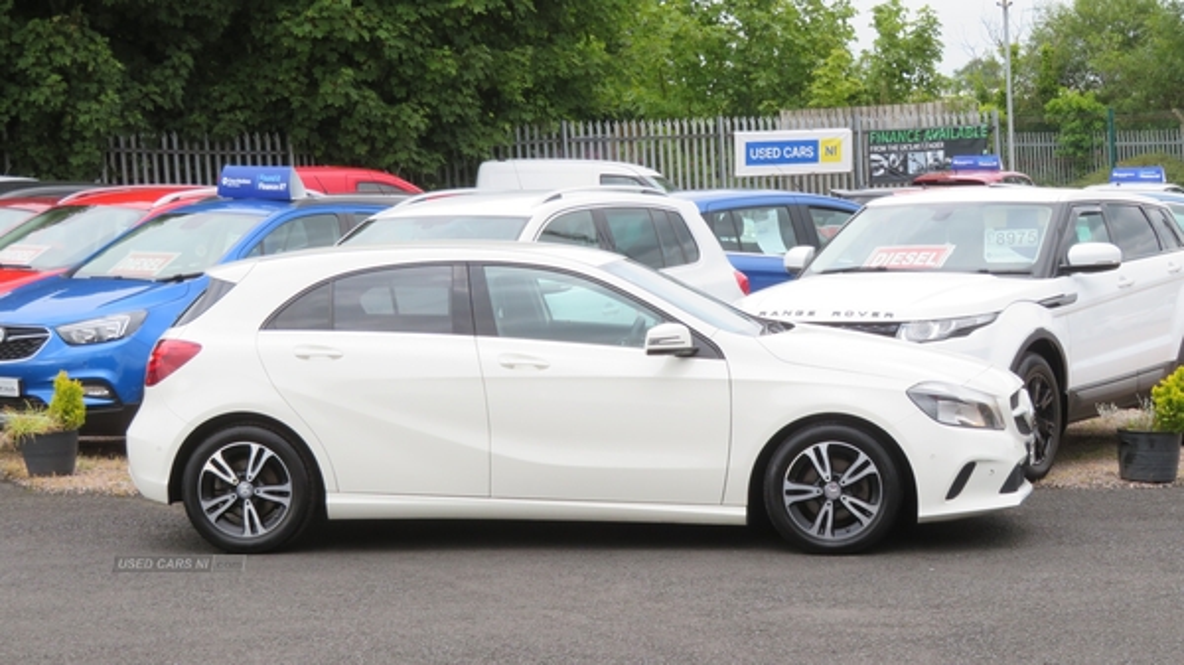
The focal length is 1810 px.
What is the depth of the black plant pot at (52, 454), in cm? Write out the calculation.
Opposite edges: (18, 446), (77, 446)
Physical size ~ 36.4 cm
Size in pixels = 77 - 18 = 59 px
Distance from the camera = focal length * physical size / size in pixels = 1810 * 36.4 / 59 = 1116.7 cm
